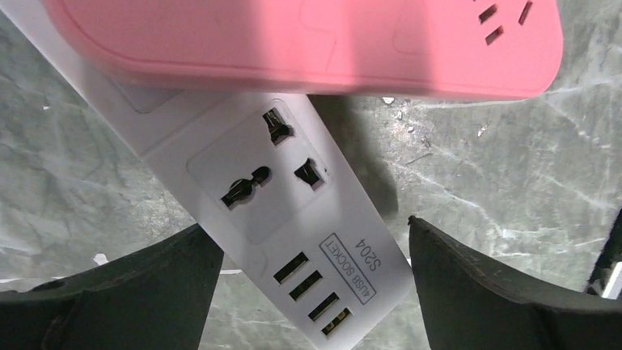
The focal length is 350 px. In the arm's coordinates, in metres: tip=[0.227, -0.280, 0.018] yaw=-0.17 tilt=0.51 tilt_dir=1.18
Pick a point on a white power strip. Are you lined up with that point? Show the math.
White power strip: pixel (287, 227)
Spot straight below the gripper: (315, 221)
Offset right in the picture ~ -0.011 m
Offset up in the picture ~ 0.017 m
Picture right, in the arm's axes = (cos(yaw), sin(yaw)) = (cos(-0.17), sin(-0.17)) = (0.986, -0.169)
Picture up, in the arm's axes = (-sin(yaw), cos(yaw)) = (0.169, 0.986)
Move = offset right * picture right + offset up * picture up = -0.011 * (0.986, -0.169) + 0.017 * (0.169, 0.986) = (-0.008, 0.019) m
New position = tip + move = (0.227, -0.280) + (-0.008, 0.019) = (0.219, -0.261) m
Length of the move = sqrt((-0.008)**2 + 0.019**2) = 0.021 m
Lined up (within 0.02 m)? 0.021 >= 0.02, so no
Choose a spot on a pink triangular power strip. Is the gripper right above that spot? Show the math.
Pink triangular power strip: pixel (312, 42)
Spot straight below the gripper: (315, 221)
Offset right in the picture ~ -0.004 m
Offset up in the picture ~ 0.071 m
Picture right, in the arm's axes = (cos(yaw), sin(yaw)) = (cos(-0.17), sin(-0.17)) = (0.986, -0.169)
Picture up, in the arm's axes = (-sin(yaw), cos(yaw)) = (0.169, 0.986)
Move = offset right * picture right + offset up * picture up = -0.004 * (0.986, -0.169) + 0.071 * (0.169, 0.986) = (0.008, 0.071) m
New position = tip + move = (0.227, -0.280) + (0.008, 0.071) = (0.235, -0.209) m
Length of the move = sqrt(0.008**2 + 0.071**2) = 0.071 m
Lined up (within 0.02 m)? 0.071 >= 0.02, so no
